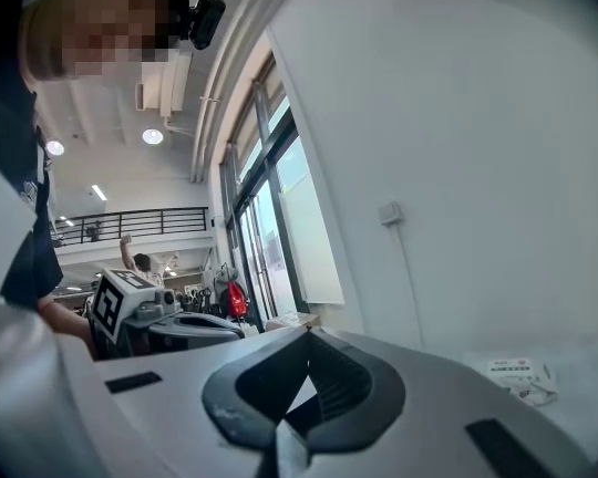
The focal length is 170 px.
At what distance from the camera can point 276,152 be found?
194.9 centimetres

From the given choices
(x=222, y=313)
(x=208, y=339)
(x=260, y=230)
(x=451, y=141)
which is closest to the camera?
(x=208, y=339)

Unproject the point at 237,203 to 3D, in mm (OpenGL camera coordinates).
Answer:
(-1155, 680, -3056)

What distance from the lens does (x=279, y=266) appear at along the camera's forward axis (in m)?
2.115

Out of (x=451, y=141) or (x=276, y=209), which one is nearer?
(x=451, y=141)

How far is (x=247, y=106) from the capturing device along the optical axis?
3.023 metres

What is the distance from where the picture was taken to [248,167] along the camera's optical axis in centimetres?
302.0

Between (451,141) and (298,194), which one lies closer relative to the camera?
(451,141)

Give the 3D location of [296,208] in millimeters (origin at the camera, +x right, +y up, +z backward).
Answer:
(-31, 325, -1772)

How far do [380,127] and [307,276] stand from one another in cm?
142.4

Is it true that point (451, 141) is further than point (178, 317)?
Yes

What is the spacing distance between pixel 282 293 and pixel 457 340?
1.931 m

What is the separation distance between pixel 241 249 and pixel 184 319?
123.55 inches

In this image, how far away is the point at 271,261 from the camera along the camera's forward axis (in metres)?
2.283

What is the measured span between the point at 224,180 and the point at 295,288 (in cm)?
366.6

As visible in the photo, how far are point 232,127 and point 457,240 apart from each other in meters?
4.511

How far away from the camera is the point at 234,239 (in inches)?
146.98

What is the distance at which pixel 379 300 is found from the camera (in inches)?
27.85

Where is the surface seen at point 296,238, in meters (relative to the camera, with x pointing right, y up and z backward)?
(-0.031, 0.007, -1.814)

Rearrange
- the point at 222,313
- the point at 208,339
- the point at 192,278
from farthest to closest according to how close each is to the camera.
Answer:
the point at 192,278
the point at 222,313
the point at 208,339

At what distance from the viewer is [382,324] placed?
0.690 meters

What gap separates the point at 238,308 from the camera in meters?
2.700

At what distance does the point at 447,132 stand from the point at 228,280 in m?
3.246
